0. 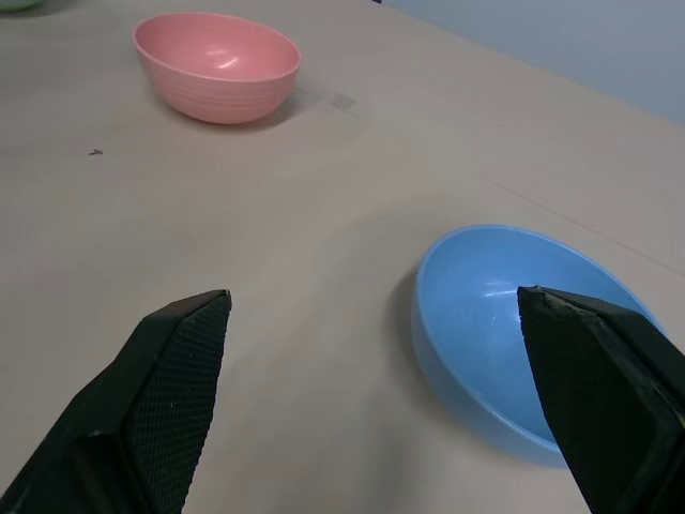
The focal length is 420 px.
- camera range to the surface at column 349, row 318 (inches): 9.6
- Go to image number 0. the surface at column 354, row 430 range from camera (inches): 7.9
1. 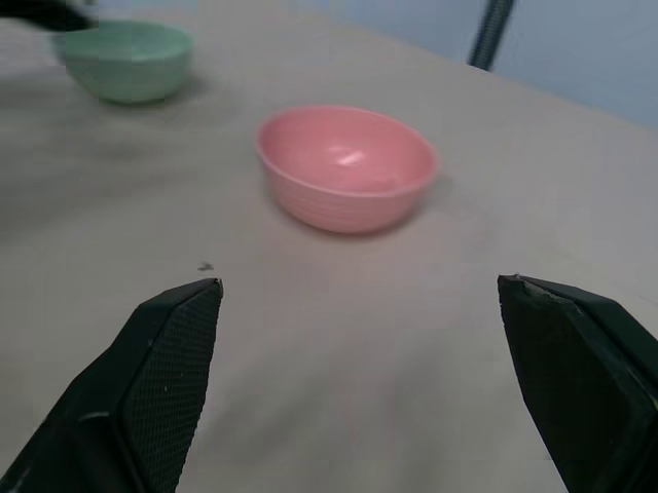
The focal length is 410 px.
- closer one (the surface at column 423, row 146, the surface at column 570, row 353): surface at column 570, row 353
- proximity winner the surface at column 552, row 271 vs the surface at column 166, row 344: surface at column 166, row 344
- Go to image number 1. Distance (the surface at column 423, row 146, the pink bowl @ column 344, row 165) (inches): 2.6
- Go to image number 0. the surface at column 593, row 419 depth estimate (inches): 2.7
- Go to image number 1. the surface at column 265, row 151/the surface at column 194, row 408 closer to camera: surface at column 194, row 408
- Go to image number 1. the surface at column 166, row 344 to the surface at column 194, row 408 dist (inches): 0.8
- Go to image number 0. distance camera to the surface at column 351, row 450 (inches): 7.6
